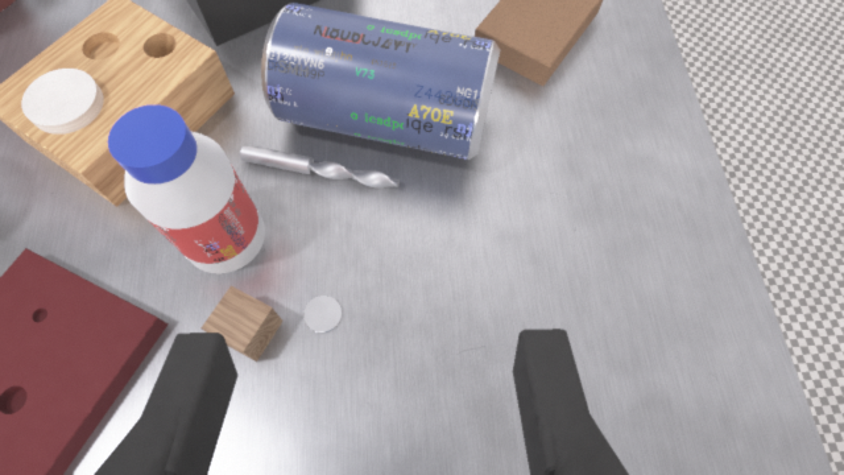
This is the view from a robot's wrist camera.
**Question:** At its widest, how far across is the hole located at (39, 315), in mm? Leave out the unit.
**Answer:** 7

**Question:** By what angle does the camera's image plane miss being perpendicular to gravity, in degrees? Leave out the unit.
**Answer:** 24

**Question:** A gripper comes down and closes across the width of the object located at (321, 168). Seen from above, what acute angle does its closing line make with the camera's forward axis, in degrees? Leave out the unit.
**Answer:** 12

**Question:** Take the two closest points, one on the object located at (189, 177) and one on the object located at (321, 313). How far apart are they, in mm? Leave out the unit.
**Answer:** 42

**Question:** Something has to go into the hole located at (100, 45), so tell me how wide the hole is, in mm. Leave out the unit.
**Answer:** 21

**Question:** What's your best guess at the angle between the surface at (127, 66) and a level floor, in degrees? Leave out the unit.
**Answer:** 0

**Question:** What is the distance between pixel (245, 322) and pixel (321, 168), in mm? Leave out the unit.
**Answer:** 102

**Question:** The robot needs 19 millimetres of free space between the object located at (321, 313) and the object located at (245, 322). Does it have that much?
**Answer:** No

